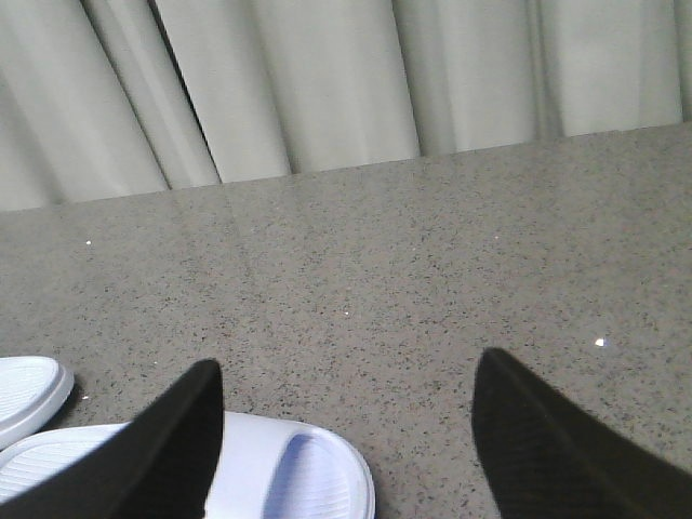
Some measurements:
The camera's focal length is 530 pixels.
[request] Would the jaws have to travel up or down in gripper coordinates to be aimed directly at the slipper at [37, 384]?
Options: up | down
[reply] down
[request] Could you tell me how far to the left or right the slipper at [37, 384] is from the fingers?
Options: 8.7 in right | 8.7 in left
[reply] 8.7 in left
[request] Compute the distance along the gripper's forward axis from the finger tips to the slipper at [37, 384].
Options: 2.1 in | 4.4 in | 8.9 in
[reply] 8.9 in
